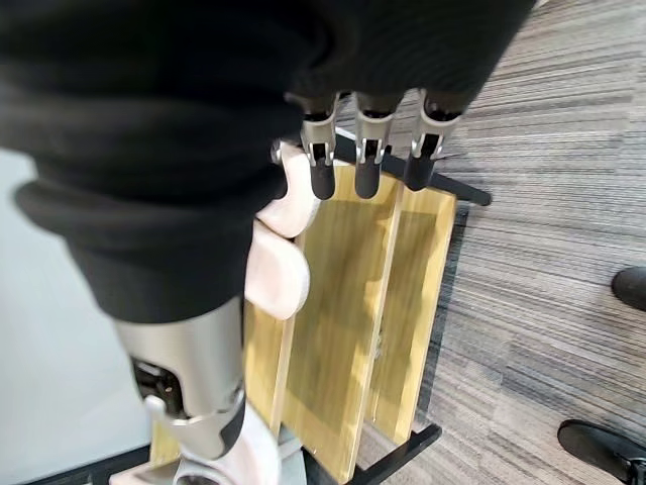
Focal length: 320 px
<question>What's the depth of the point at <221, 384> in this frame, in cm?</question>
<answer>6.4 cm.</answer>
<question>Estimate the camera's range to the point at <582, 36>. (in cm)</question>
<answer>52.5 cm.</answer>
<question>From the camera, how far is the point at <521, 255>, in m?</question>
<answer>0.594 m.</answer>
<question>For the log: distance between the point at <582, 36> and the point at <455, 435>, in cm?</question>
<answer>78.6 cm.</answer>
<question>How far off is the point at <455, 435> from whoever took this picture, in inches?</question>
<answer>26.7 in.</answer>
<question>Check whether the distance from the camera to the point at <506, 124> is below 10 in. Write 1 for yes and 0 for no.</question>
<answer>0</answer>
